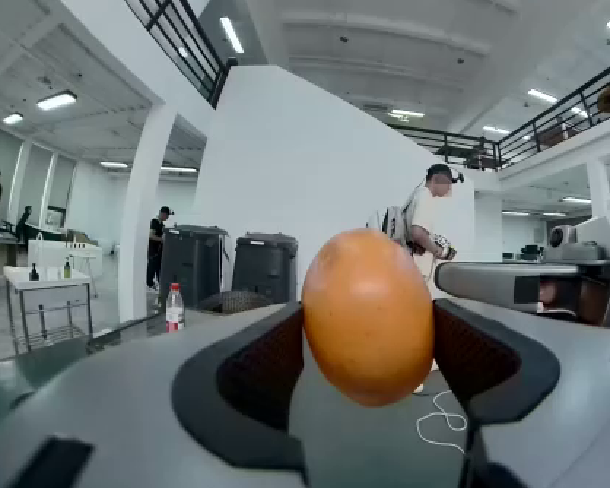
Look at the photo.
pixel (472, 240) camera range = 2.56 m
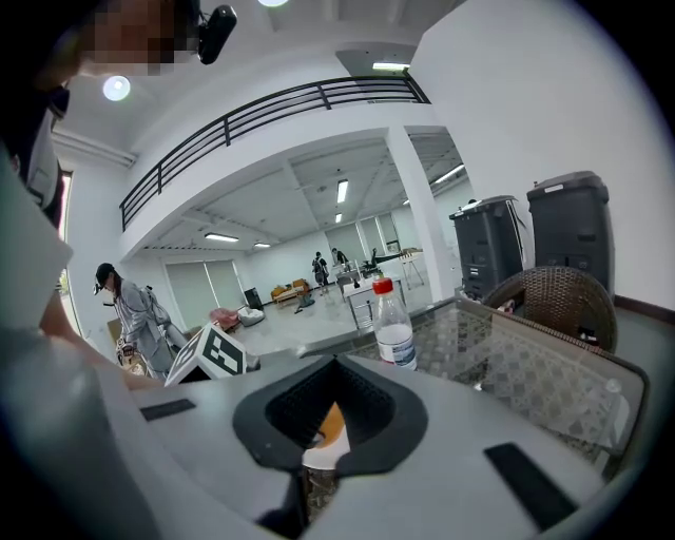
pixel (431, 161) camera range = 2.96 m
